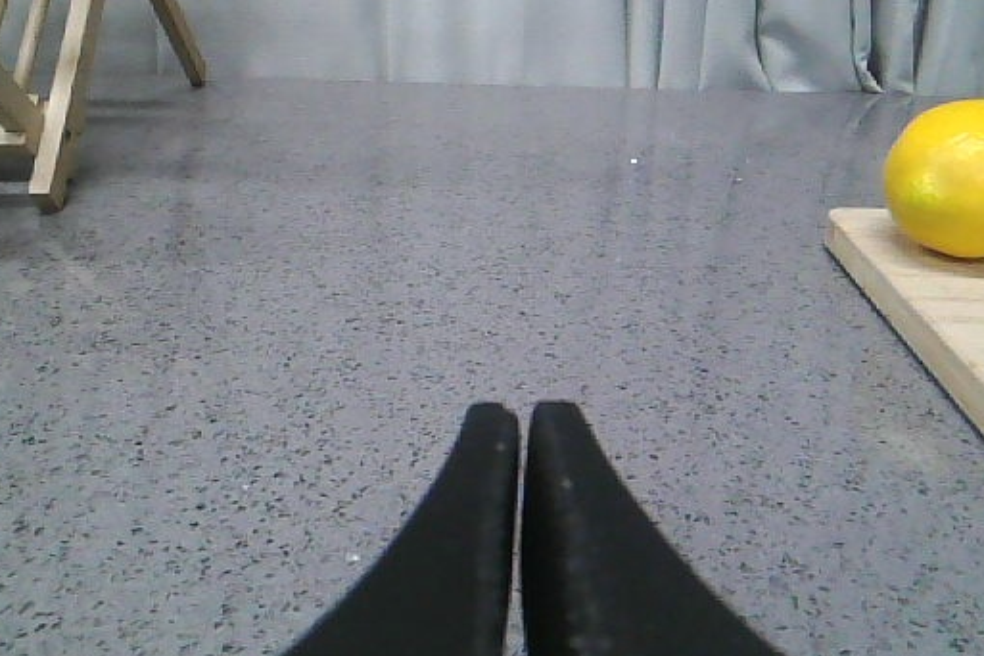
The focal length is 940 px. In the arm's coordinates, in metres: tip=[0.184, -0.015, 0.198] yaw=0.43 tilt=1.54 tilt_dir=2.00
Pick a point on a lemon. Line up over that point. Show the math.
Lemon: at (979, 175)
Going straight down, the gripper lands: below the image
Gap right in the image ≈ 0.176 m
Gap up in the image ≈ 0.240 m
Image right, in the arm's axes = (cos(yaw), sin(yaw)) = (cos(0.43), sin(0.43)) = (0.909, 0.417)
Image up, in the arm's axes = (-sin(yaw), cos(yaw)) = (-0.417, 0.909)
Move = gap right × image right + gap up × image up = 0.176 × (0.909, 0.417) + 0.240 × (-0.417, 0.909) = (0.060, 0.292) m
Goal = tip + move = (0.184, -0.015) + (0.060, 0.292) = (0.244, 0.277) m
Distance to move = √(0.060² + 0.292²) = 0.298 m
Lined up before the move (within 0.02 m)? 0.298 ≥ 0.02, so no
